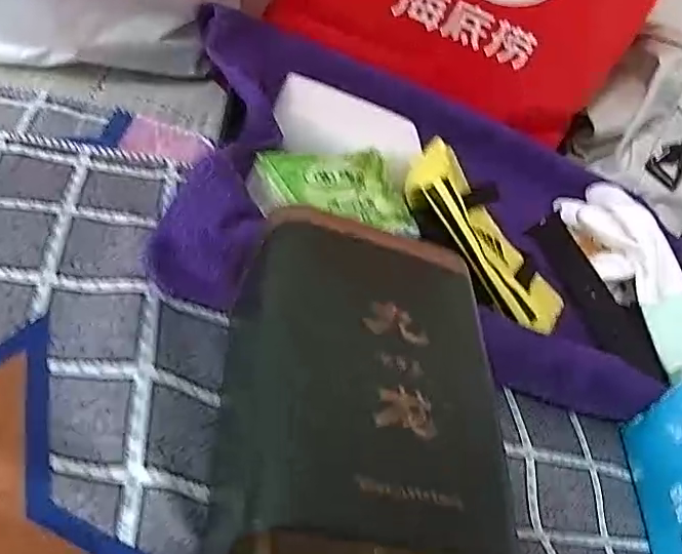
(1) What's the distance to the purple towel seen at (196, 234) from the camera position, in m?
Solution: about 0.227 meters
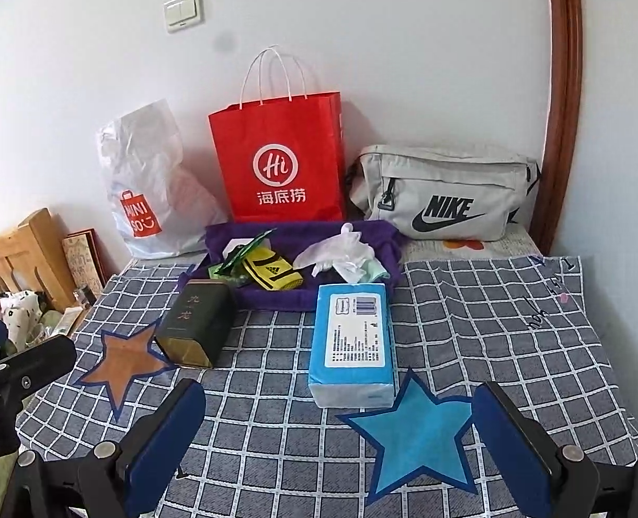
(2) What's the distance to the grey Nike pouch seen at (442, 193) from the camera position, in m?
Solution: about 0.554 meters
